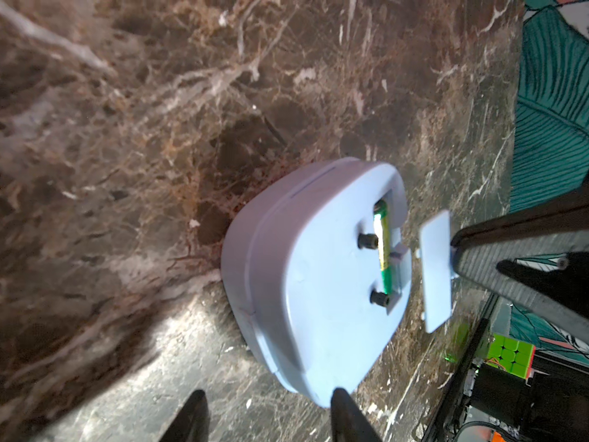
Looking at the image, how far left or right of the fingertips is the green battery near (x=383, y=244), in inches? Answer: right by 2.0
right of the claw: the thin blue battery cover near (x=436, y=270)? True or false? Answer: True
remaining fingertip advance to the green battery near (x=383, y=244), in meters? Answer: 0.046
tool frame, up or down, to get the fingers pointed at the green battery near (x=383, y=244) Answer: up
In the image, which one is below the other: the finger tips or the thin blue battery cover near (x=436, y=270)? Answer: The finger tips
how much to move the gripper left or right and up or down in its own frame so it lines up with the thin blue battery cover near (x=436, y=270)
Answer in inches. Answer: right by 2.8, up by 1.0
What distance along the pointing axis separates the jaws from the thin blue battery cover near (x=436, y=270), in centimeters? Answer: 3.7
